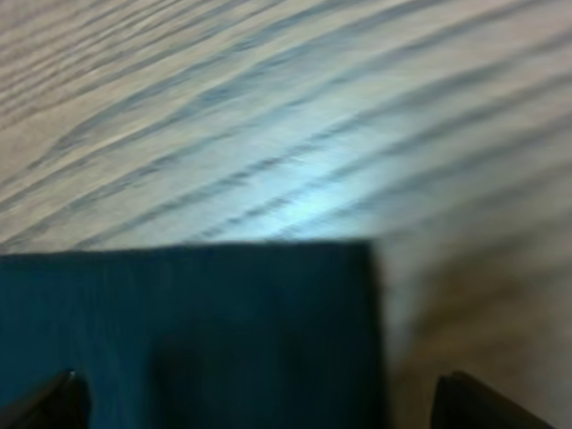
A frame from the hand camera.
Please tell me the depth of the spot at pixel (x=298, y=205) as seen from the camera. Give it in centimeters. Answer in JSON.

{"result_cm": 12.1}

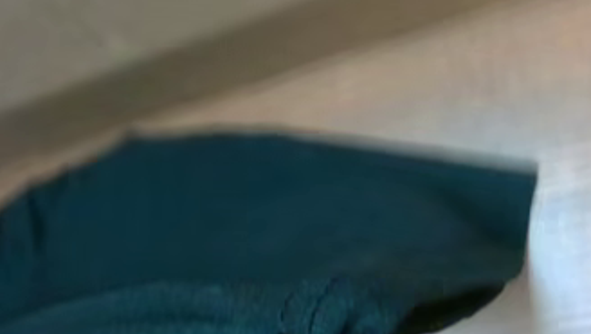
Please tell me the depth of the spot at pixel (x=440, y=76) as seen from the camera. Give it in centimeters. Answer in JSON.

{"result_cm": 48.6}

